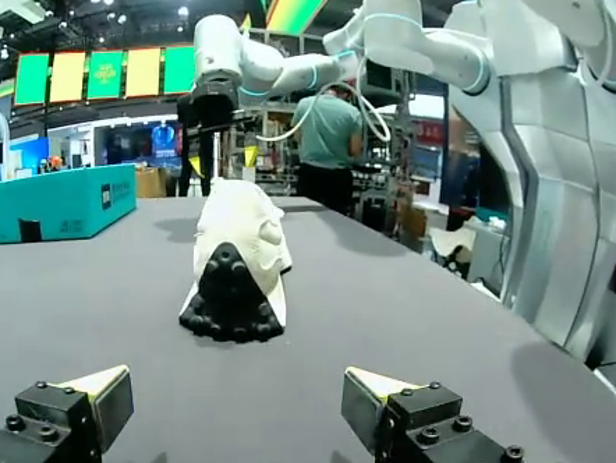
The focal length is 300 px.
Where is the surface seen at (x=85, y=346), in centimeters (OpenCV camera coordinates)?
(-17.2, 8.8, 17.0)

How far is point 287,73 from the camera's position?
698 mm

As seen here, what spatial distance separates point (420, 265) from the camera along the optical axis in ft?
1.506

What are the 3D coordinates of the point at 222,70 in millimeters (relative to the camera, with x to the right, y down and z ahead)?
(-147, -314, 490)

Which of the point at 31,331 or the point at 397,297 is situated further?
the point at 397,297

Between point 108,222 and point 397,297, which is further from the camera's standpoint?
point 108,222

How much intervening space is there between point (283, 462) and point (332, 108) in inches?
84.84

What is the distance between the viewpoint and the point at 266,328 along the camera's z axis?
8.69 inches

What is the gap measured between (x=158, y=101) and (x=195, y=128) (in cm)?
516.3

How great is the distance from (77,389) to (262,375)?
0.142m

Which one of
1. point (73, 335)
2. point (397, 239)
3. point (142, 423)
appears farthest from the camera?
point (397, 239)

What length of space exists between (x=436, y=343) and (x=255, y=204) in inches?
7.84

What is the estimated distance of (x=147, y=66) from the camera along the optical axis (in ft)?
13.786

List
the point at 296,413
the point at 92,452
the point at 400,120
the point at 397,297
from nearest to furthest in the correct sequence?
the point at 92,452
the point at 296,413
the point at 397,297
the point at 400,120

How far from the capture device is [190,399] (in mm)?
148

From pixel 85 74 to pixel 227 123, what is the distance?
5700 millimetres

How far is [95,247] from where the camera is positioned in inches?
16.23

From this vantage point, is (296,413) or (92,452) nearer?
(92,452)

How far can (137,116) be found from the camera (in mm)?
4428

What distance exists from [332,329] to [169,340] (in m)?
0.140

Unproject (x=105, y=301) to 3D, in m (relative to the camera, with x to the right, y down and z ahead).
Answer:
(-0.206, 0.069, 0.245)

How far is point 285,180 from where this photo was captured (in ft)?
9.144

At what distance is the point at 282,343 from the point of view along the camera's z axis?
0.222m
